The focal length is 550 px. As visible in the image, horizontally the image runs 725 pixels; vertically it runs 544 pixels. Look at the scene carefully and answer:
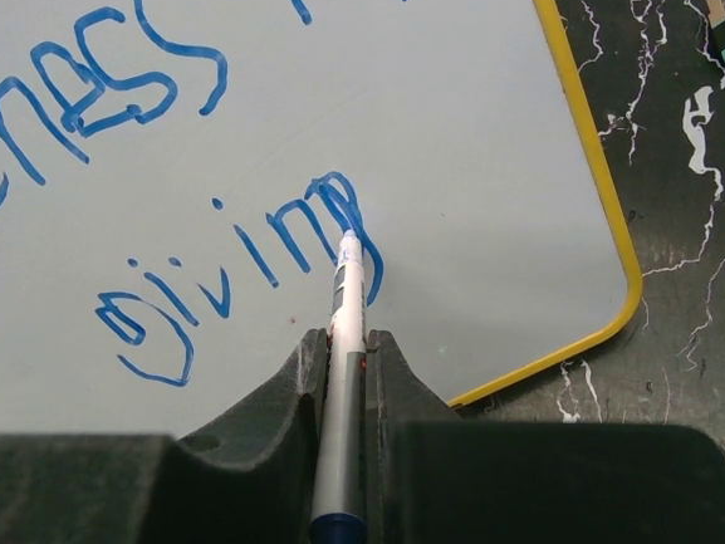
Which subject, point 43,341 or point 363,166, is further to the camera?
point 43,341

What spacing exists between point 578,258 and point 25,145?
0.641 ft

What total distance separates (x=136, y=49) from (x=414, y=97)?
8.5 centimetres

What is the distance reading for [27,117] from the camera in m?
0.174

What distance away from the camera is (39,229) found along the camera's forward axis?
19.3 cm

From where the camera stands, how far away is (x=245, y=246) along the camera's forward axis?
198mm

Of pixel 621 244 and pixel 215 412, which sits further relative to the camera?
pixel 215 412

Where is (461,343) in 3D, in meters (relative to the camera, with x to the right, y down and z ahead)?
(0.041, 0.029, 0.222)

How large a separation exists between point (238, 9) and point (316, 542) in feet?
0.472

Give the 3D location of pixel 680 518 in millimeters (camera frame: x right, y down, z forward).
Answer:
(18, 14, 30)

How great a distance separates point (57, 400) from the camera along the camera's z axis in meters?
0.230

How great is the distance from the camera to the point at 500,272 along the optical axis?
0.205 metres

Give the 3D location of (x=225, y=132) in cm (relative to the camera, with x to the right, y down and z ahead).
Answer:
(-4.4, -4.5, 17.7)

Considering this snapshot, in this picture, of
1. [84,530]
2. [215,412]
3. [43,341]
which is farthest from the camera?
[215,412]

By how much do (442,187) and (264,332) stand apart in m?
0.090

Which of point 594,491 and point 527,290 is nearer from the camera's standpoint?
point 594,491

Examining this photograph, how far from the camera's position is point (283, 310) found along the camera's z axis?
0.212m

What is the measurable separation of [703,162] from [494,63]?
163mm

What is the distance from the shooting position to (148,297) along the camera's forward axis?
8.17 inches

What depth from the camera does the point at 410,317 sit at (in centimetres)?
21.5

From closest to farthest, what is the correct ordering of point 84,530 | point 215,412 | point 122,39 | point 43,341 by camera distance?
point 84,530 → point 122,39 → point 43,341 → point 215,412

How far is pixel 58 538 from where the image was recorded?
31mm

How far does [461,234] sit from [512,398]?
0.103 m
